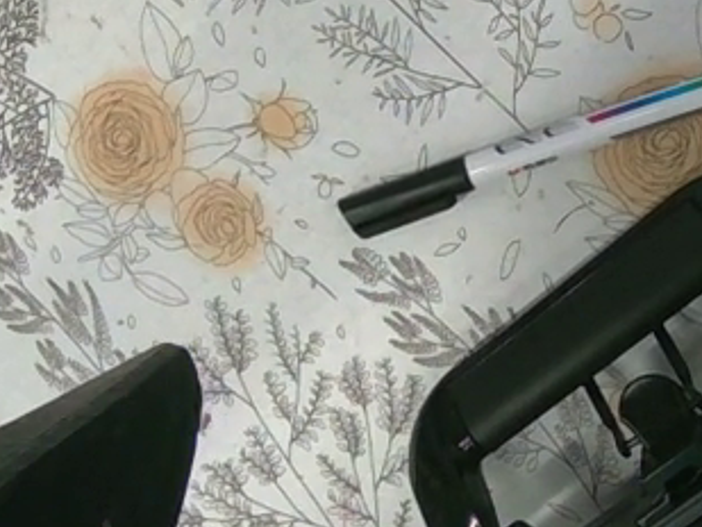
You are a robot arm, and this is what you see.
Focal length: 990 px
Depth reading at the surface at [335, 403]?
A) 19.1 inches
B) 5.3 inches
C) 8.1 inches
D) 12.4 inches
D
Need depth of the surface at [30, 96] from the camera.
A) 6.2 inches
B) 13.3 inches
B
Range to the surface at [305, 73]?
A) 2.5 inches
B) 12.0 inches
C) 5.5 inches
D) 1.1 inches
B
